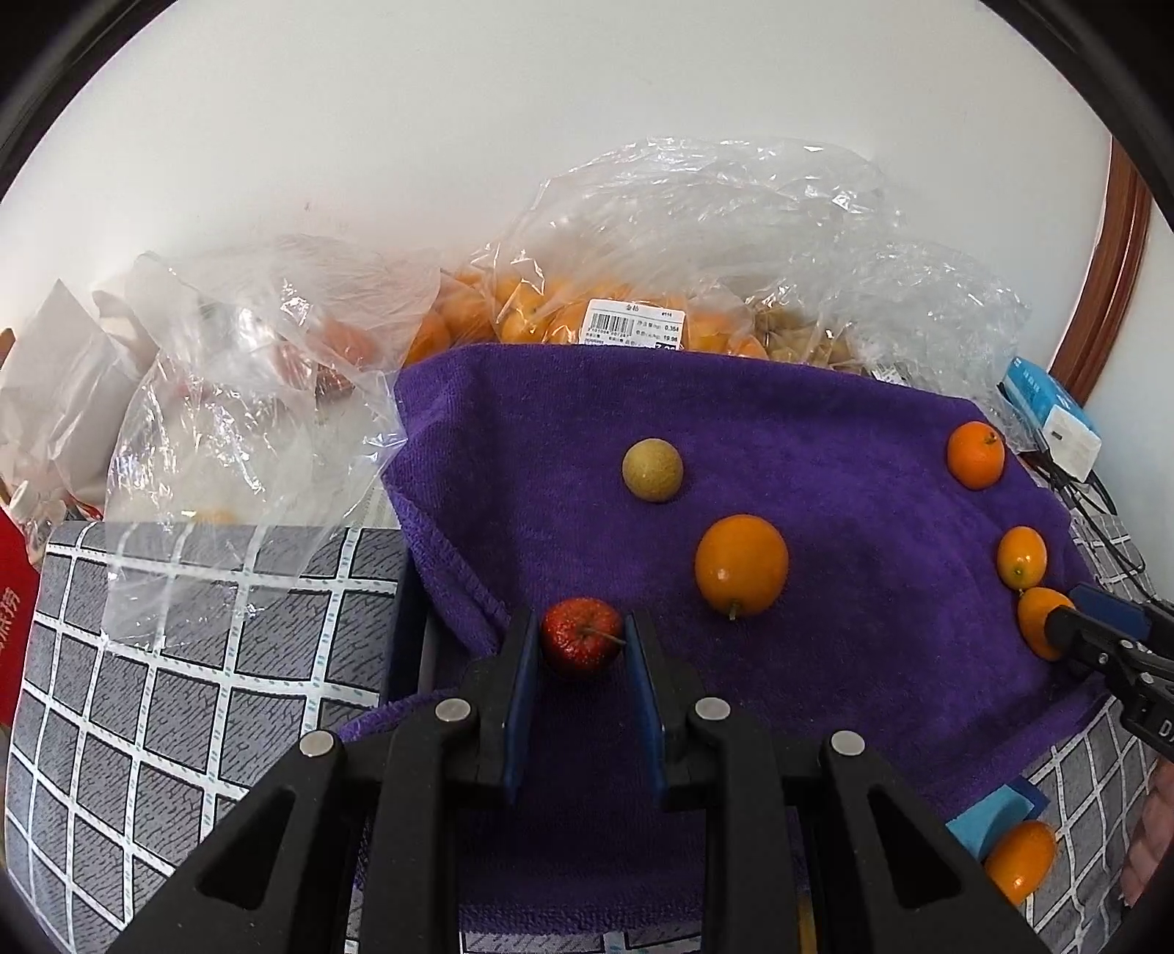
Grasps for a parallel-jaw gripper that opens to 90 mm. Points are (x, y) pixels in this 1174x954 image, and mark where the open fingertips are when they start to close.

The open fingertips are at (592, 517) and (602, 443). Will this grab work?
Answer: No

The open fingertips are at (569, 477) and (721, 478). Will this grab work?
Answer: Yes

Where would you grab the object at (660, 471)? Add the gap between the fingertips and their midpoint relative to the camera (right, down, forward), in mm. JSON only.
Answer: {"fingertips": [[649, 434], [652, 545]], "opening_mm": 63, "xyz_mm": [28, -9, 177]}

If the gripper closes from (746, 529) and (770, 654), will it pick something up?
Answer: Yes

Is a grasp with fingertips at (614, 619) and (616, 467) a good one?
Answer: No

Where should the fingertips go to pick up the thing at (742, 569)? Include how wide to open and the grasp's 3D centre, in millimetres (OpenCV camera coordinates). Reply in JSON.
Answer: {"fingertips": [[664, 544], [798, 621]], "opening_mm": 54, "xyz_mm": [51, 25, 144]}

